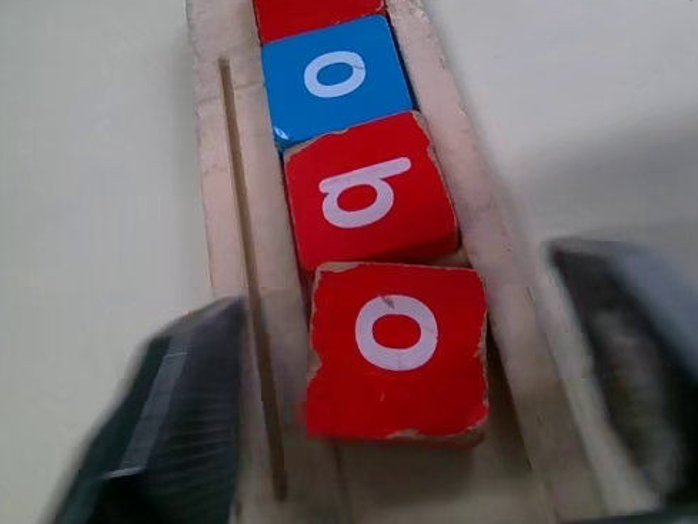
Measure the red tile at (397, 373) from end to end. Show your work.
Real size ≈ 2.9 cm
Edges: (395, 439), (401, 265)
Apparent size = sqrt((401 - 395)^2 + (439 - 265)^2) = 174 px
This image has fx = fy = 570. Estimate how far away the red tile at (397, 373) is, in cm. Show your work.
Depth = focal length * real size / apparent size = 570 * 2.9 / 174 = 9.5 cm
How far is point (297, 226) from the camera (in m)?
0.107
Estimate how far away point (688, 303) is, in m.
0.071
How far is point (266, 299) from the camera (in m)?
0.107
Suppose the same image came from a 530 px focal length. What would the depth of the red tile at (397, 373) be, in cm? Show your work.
Depth = focal length * real size / apparent size = 530 * 2.9 / 174 = 8.8 cm
